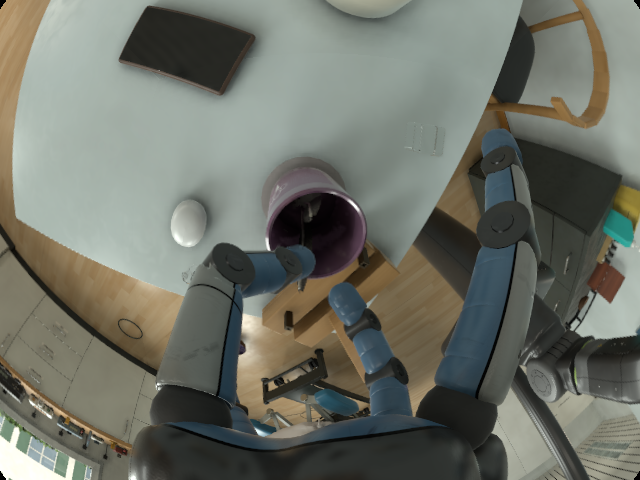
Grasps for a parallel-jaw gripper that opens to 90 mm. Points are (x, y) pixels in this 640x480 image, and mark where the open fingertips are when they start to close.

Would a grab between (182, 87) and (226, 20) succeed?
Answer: Yes

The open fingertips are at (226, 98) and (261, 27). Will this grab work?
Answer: No

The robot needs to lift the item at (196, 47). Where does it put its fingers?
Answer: [[164, 81], [202, 13]]

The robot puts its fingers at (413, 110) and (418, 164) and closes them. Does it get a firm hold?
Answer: Yes

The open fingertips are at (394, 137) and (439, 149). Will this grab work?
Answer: Yes

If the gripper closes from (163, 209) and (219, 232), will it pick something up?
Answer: Yes

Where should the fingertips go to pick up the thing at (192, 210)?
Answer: [[168, 213], [214, 227]]

